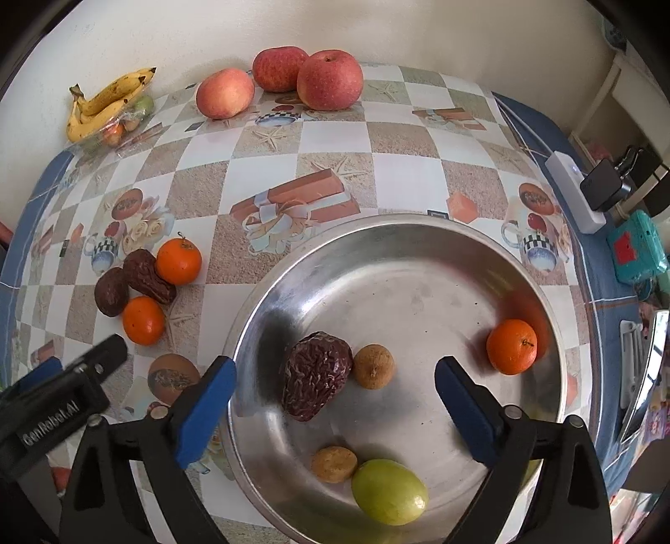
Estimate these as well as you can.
Q1. Can you tell me which is farther away, the steel bowl or the wrinkled dark red fruit at x=316, y=375?
A1. the steel bowl

Q2. Can you tell me which is farther away, the tangerine or the green fruit at x=390, y=492?
A2. the tangerine

Q3. How wide should I open the fingers to get around the wrinkled dark red fruit at x=316, y=375? Answer in mm.
A3. 33 mm

